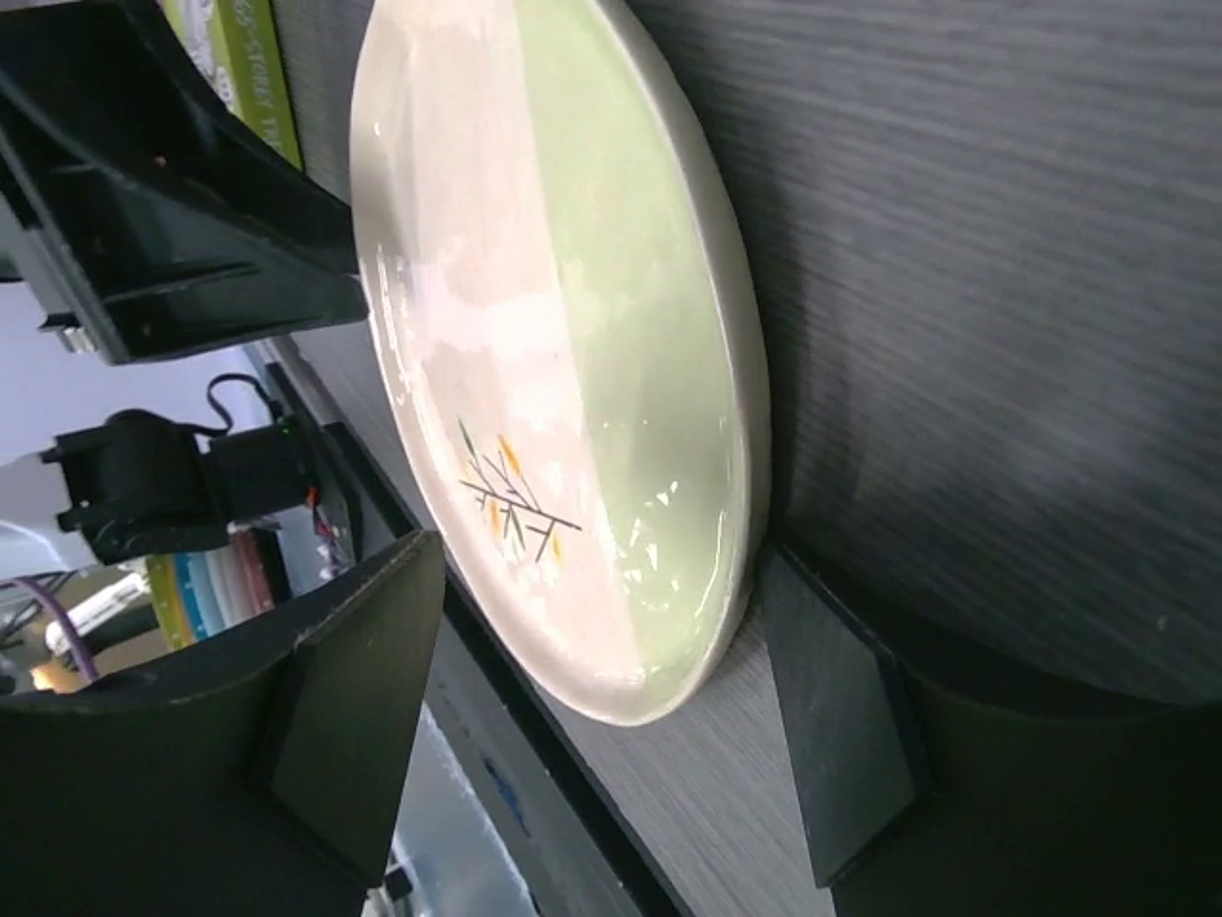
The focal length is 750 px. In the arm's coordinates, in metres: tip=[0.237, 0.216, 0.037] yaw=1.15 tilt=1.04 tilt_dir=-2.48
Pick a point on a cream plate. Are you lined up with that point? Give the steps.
Cream plate: pixel (558, 281)
Spot straight below the gripper: (688, 516)
Offset right in the image ≈ -0.051 m
Offset up in the image ≈ 0.041 m
Image right, in the arm's axes = (cos(yaw), sin(yaw)) = (cos(1.15), sin(1.15)) = (0.408, 0.913)
Image up, in the arm's axes = (-sin(yaw), cos(yaw)) = (-0.913, 0.408)
Move = offset right · image right + offset up · image up = -0.051 · (0.408, 0.913) + 0.041 · (-0.913, 0.408) = (-0.058, -0.030) m
Goal = tip + move = (0.237, 0.216) + (-0.058, -0.030) = (0.179, 0.186) m
Length of the move = √((-0.058)² + (-0.030)²) = 0.065 m
Lined up (within 0.02 m)? 0.065 ≥ 0.02, so no
